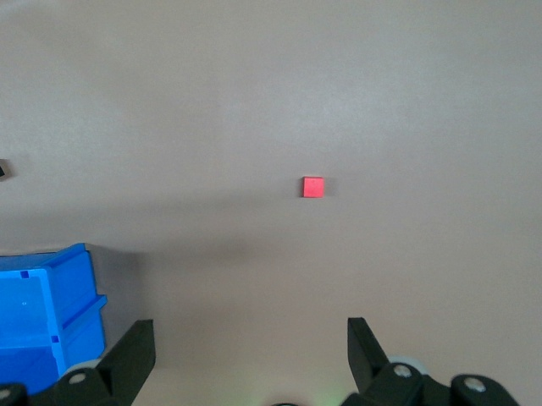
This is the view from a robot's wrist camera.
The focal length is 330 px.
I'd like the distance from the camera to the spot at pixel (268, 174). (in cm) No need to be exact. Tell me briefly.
Relative to the camera, the spot at pixel (268, 174) sits at a depth of 63 cm.

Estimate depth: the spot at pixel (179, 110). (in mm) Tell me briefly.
In this image, the depth of the spot at pixel (179, 110) is roughly 618 mm.

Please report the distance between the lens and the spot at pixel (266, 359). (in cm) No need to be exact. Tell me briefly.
The range from the camera to the spot at pixel (266, 359) is 70 cm.

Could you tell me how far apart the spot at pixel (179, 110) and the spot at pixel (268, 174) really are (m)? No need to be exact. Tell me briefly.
From the spot at pixel (179, 110) to the spot at pixel (268, 174) it is 0.21 m.

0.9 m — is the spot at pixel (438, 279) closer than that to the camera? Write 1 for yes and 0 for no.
1

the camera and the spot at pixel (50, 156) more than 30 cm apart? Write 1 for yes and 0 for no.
1

